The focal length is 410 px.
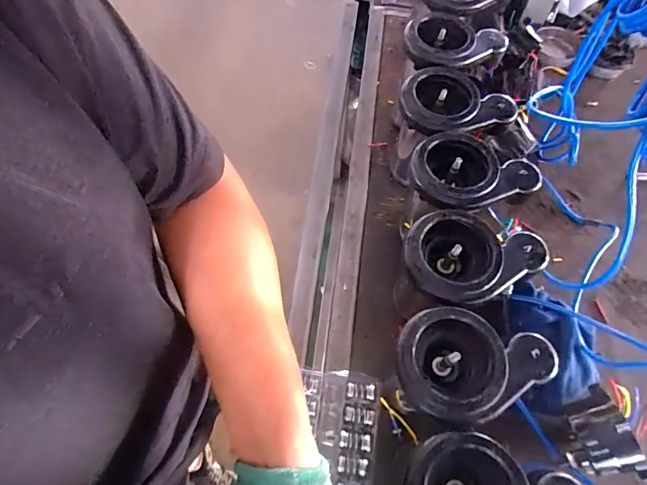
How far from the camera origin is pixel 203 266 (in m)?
0.35

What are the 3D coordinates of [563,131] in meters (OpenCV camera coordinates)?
(0.427, -0.198, 0.734)

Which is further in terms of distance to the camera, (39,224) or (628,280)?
(628,280)

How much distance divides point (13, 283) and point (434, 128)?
53.6 centimetres

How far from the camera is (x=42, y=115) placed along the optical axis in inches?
8.08

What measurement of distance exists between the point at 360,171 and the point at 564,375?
472mm

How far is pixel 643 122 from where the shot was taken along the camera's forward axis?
41.0cm

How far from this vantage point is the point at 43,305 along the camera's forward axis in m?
0.21

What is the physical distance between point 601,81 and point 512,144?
36.0 cm

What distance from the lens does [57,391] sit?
9.62 inches

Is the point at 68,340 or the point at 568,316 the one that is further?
the point at 568,316

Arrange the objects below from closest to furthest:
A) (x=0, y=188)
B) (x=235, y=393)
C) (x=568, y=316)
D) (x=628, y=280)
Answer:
(x=0, y=188) < (x=235, y=393) < (x=568, y=316) < (x=628, y=280)

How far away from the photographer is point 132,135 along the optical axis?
26.9 cm

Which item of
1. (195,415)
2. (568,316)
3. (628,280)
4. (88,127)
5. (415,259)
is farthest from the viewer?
(628,280)

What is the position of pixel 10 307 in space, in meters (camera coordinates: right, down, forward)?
(-0.149, 0.031, 0.197)

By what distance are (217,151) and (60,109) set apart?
15.7 centimetres

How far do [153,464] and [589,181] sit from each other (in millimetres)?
837

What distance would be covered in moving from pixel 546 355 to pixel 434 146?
1.010ft

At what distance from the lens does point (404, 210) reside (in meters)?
0.76

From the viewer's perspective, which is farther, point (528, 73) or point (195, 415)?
point (528, 73)

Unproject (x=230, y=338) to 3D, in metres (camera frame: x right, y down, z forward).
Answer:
(-0.078, 0.080, 0.344)

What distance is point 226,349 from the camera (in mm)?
342

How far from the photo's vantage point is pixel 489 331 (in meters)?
0.45
